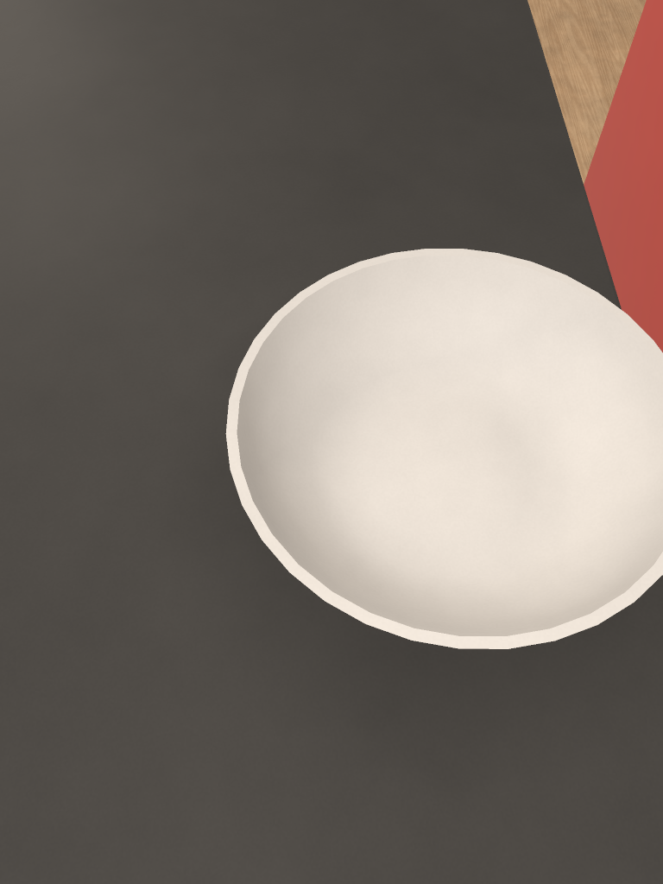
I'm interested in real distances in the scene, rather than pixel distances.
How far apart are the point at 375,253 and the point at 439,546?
0.406ft

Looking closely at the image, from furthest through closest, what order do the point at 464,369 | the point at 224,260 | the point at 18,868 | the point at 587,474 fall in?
the point at 224,260 → the point at 464,369 → the point at 587,474 → the point at 18,868

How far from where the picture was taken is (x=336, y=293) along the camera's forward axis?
9.57 inches

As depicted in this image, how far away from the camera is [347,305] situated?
0.810 ft

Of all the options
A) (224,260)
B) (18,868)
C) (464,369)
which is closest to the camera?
(18,868)

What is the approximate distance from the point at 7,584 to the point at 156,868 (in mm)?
89

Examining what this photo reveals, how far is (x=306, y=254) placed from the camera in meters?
0.293

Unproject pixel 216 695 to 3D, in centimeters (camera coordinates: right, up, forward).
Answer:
(-3.1, -6.8, 20.7)

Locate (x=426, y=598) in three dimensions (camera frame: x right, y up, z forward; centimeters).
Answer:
(2.6, -4.3, 21.1)

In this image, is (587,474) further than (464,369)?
No

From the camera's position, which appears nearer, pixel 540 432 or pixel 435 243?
pixel 540 432

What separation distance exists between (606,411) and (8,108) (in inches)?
11.24

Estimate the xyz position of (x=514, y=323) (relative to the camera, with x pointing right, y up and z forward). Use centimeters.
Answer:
(6.0, 3.9, 25.2)

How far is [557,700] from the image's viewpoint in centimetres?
20.6

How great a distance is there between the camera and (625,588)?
189mm

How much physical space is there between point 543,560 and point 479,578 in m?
0.019

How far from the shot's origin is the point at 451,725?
203 mm

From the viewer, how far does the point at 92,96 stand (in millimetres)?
345

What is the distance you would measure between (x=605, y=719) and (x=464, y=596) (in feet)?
0.157

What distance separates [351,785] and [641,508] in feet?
0.354

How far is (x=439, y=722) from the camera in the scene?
20.3cm

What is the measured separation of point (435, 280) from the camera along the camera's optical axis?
25.1 centimetres
